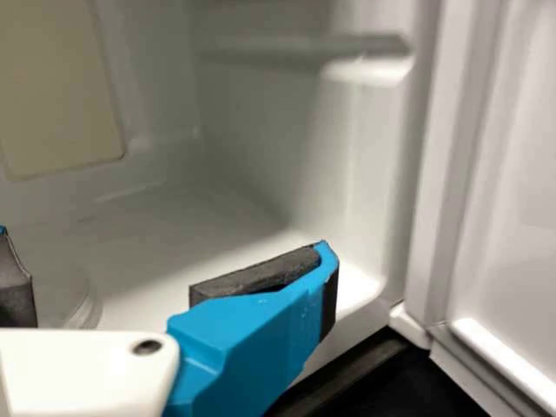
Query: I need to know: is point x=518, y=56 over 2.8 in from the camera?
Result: yes
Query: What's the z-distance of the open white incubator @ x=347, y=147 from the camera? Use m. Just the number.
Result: 0.232
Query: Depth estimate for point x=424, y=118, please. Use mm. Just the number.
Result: 196
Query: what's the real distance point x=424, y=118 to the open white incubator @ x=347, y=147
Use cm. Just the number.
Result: 4.9
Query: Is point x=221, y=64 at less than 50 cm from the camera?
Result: yes
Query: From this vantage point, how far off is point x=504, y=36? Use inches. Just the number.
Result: 6.0
